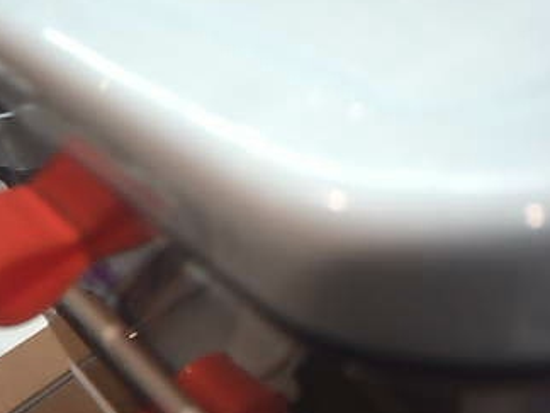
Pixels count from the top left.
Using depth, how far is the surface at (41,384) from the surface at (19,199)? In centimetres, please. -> Approximately 16.9 cm
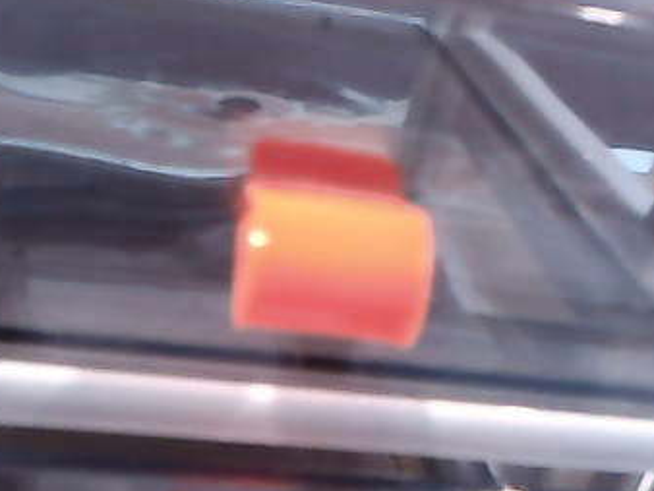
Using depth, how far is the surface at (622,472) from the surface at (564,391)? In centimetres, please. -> Approximately 1.4 cm
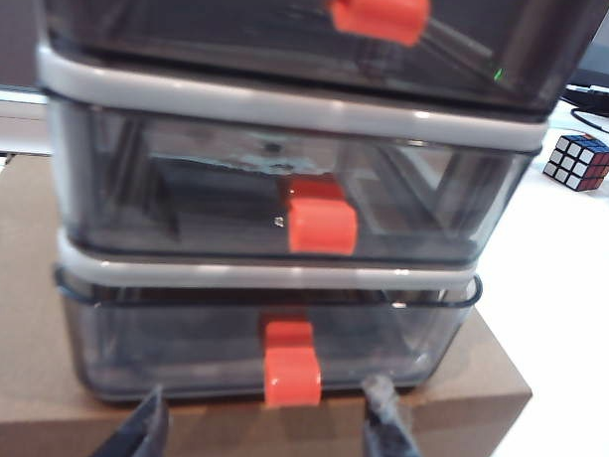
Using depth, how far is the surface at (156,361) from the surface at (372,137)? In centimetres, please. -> Approximately 9.8 cm
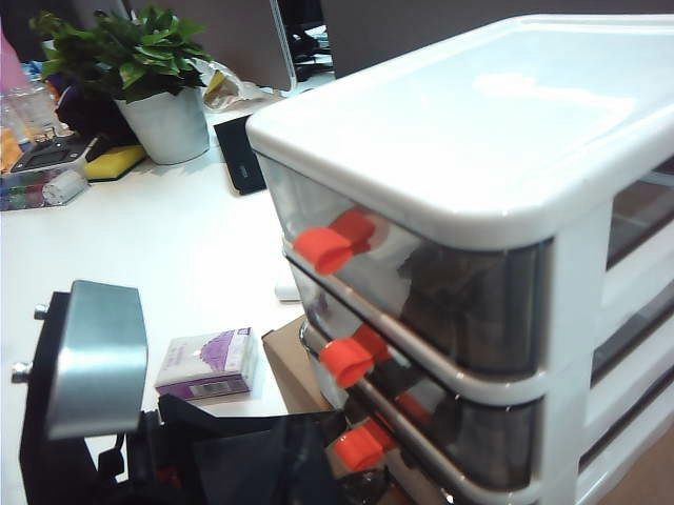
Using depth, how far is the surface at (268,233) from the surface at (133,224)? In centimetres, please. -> Approximately 24.4 cm
